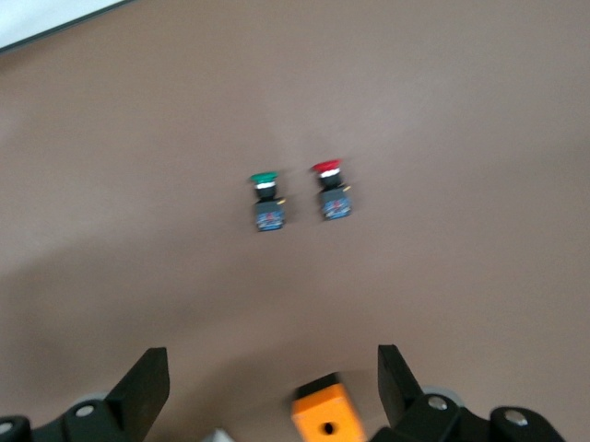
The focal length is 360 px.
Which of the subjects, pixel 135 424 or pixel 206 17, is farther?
pixel 206 17

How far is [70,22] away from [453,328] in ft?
2.298

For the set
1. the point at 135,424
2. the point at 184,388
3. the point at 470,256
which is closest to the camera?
the point at 135,424

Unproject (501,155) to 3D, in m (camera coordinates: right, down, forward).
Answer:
(0.286, -0.094, 0.496)

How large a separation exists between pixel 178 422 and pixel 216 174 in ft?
1.326

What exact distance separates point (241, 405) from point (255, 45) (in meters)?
0.540

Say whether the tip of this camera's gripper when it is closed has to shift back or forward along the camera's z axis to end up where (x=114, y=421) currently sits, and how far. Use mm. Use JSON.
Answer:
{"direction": "back", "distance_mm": 63}

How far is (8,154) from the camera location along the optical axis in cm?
51.6

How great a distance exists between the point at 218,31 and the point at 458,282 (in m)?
0.493

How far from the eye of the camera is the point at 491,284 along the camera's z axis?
0.525 meters

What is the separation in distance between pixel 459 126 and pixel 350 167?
0.160 m

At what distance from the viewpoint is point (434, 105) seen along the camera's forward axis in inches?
19.23

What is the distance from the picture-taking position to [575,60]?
1.554ft

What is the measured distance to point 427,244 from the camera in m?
0.518

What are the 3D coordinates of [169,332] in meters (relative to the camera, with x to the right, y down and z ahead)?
(-0.198, 0.171, 0.550)

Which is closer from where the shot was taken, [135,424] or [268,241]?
[135,424]

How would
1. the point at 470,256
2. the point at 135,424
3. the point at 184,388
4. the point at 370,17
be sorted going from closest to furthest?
the point at 135,424 → the point at 370,17 → the point at 470,256 → the point at 184,388

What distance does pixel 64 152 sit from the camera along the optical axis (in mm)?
513

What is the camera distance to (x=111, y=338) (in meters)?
0.554

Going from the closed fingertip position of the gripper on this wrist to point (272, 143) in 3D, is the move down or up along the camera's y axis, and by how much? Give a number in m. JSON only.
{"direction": "up", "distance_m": 0.171}

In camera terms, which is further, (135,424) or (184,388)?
(184,388)

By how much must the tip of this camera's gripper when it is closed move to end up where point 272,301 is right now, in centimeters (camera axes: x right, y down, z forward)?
(-2.6, 6.0, 37.4)

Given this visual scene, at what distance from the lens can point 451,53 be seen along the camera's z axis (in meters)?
0.477

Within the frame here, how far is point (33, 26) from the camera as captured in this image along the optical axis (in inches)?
19.13

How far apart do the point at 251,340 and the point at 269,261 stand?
0.424ft

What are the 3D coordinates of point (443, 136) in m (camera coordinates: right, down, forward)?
(0.205, -0.120, 0.495)

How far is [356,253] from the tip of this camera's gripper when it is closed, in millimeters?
373
